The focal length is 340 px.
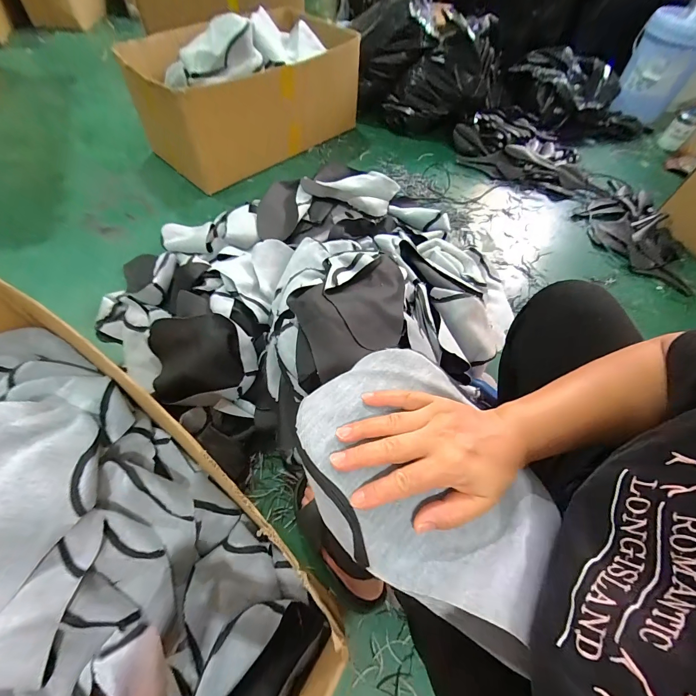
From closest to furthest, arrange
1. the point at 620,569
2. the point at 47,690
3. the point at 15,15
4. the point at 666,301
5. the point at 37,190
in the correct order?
1. the point at 620,569
2. the point at 47,690
3. the point at 666,301
4. the point at 37,190
5. the point at 15,15

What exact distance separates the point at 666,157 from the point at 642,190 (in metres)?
0.327

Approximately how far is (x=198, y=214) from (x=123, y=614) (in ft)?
3.747

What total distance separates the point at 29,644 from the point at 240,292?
625mm

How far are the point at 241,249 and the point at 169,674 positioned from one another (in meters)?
0.873

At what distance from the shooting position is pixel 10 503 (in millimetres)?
431

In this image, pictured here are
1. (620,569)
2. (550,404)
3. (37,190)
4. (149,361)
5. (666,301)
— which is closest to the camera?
(620,569)

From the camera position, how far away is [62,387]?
0.576 meters

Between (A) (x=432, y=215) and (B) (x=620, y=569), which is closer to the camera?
(B) (x=620, y=569)

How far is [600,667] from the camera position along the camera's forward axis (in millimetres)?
178

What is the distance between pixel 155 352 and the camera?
2.543 ft

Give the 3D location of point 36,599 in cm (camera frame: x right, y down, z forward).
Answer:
(-38.4, 31.0, 41.6)

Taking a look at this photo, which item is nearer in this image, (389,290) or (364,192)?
(389,290)

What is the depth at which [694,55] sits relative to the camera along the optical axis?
154.9 cm

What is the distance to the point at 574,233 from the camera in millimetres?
1229

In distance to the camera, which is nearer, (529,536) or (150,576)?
(529,536)

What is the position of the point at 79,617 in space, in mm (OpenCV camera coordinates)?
(-341, 343, 429)

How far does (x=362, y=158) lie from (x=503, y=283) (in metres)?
0.817

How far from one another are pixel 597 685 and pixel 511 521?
11.3cm

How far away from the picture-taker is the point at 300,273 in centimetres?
75.8

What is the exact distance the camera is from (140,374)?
0.785 meters

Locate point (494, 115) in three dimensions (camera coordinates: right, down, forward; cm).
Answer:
(60.8, -96.3, 140.1)

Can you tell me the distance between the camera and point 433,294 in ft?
2.816
